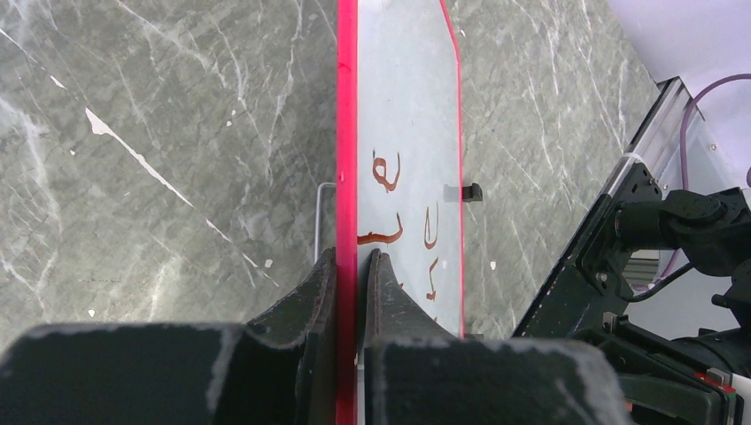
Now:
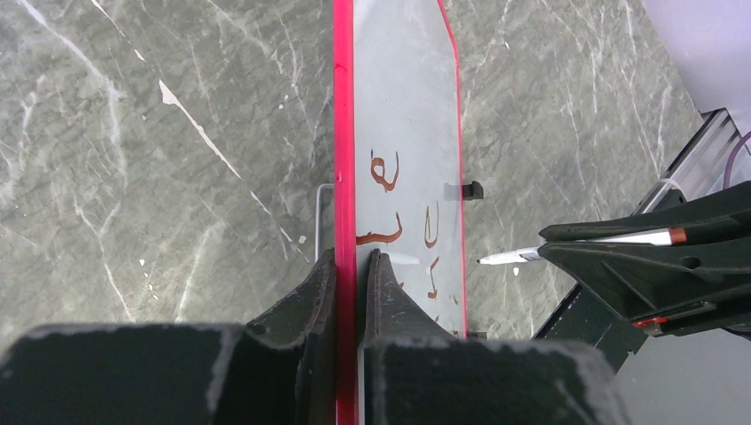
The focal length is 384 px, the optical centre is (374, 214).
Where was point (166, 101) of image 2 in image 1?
[96, 131]
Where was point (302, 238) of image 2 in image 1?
[268, 262]
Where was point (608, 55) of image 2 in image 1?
[565, 33]
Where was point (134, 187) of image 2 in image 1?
[71, 231]
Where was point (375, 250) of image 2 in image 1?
on the gripper
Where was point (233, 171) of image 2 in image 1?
[183, 200]
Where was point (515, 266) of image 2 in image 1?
[492, 260]
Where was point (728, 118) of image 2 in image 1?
[682, 85]
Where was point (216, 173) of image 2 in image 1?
[165, 205]
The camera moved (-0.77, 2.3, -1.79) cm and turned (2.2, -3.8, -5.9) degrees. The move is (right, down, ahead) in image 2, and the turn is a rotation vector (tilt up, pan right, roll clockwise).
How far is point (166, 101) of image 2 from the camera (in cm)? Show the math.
Match in image 1: (96, 131)
Lens distortion: small
Without the rotation = (96, 131) rotated by (-2.2, 3.8, 5.9) degrees = (144, 124)
Parallax in y = 124 - 101 = 23 px
Pixels from centre = 124 - 214 = -90 px
Depth = (focal length · move down - pixels from centre · move ahead) / parallax = (384 · 2.3 - (-90) · (-1.79)) / 23 = (883.2 - 161.1) / 23 = 722.1 / 23 = 31.4 cm
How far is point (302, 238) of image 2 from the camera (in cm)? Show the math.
Match in image 1: (268, 262)
Lens distortion: small
Without the rotation = (268, 262) rotated by (-2.2, 3.8, 5.9) degrees = (289, 266)
Parallax in y = 266 - 238 = 28 px
Pixels from centre = 266 - 214 = 52 px
Depth = (focal length · move down - pixels from centre · move ahead) / parallax = (384 · 2.3 - 52 · (-1.79)) / 28 = (883.2 - (-93.08)) / 28 = 976.28 / 28 = 34.9 cm
